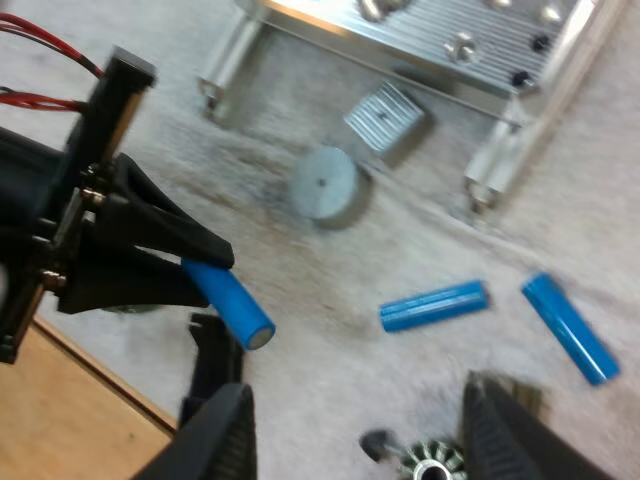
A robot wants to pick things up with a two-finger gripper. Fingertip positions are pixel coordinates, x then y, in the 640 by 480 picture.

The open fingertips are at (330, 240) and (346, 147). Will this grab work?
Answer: Yes

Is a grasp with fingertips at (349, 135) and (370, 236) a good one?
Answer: No

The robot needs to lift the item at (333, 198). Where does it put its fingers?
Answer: [[333, 241], [342, 146]]

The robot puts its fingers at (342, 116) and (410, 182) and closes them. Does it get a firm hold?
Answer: Yes

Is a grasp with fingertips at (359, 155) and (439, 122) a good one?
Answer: No

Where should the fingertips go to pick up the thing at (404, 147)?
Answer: [[338, 131], [438, 154]]

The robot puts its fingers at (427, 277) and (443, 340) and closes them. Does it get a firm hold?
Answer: Yes

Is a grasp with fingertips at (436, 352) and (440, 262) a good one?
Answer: Yes

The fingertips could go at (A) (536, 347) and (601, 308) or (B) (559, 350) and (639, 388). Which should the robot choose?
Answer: A

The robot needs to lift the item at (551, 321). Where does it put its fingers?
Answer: [[538, 348], [601, 309]]

